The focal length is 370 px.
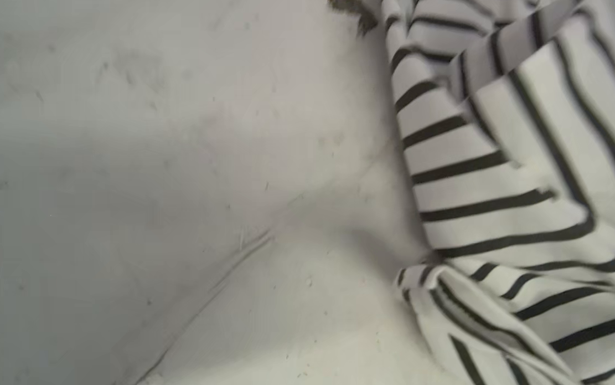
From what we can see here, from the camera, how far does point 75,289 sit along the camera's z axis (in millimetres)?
143

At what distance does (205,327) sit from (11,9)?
0.14m

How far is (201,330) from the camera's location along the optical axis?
0.15 meters

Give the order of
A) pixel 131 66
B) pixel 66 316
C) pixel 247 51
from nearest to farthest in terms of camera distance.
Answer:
pixel 66 316 → pixel 131 66 → pixel 247 51

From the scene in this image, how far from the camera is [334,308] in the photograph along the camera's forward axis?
0.582 feet

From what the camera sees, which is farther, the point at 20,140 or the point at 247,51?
the point at 247,51

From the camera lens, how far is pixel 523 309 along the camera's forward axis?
0.566 ft

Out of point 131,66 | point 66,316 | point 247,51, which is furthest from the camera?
point 247,51

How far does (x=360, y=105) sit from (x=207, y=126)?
0.08 meters

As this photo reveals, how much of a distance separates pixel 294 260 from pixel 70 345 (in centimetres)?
9.3

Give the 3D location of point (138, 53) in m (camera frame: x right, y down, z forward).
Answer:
(-0.075, -0.057, 0.171)

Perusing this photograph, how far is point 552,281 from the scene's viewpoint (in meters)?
0.17

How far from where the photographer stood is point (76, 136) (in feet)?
0.51

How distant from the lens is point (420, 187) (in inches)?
6.89

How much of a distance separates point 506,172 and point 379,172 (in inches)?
2.60

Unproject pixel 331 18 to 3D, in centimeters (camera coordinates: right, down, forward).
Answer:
(1.3, -8.9, 21.2)

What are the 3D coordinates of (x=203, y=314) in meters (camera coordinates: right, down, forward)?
(-0.044, 0.049, 0.157)

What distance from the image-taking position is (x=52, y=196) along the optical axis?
14.7 cm

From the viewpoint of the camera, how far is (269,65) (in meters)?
0.19

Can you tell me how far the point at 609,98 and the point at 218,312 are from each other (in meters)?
0.18

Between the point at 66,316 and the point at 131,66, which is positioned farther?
the point at 131,66

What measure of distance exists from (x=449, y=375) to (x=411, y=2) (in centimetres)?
20.2

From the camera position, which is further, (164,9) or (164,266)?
(164,9)
